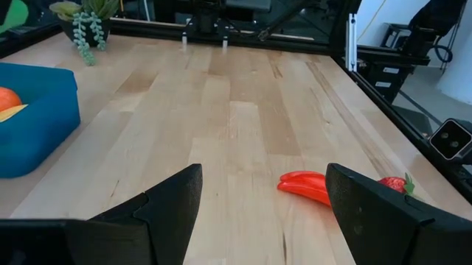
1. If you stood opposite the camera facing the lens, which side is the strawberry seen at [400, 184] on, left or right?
left
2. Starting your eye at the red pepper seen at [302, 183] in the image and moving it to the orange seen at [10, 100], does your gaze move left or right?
left
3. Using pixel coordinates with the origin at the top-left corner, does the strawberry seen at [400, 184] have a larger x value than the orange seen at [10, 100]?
yes
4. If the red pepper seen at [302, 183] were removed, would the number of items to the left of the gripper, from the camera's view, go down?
no
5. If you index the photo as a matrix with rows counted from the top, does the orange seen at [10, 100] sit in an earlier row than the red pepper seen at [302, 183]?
yes
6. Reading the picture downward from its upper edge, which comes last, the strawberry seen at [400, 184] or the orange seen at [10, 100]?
the strawberry
